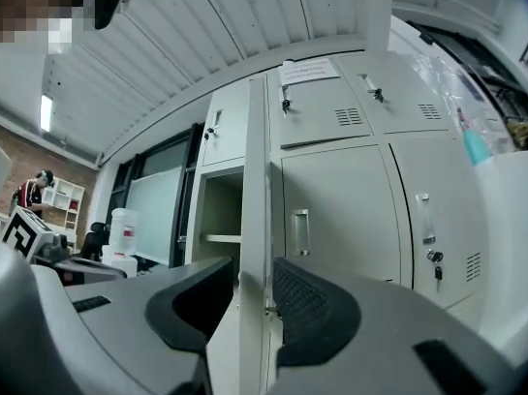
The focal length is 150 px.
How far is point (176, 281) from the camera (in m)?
0.063
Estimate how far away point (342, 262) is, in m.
0.271
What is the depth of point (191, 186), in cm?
159.9
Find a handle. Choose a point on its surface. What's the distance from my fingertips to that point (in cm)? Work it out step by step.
Where the fingertips would meet: at (247, 254), depth ≈ 10.7 cm
Handle: at (300, 215), depth ≈ 33.9 cm
Ahead = object depth − fingertip depth = 33.9 − 10.7 = 23.2 cm
Right of the fingertips ≈ 11.2 cm
Down from the fingertips ≈ 1.9 cm
Distance = √(ahead² + right² + down²) = √(23.2² + 11.2² + 1.9²) = 25.8 cm
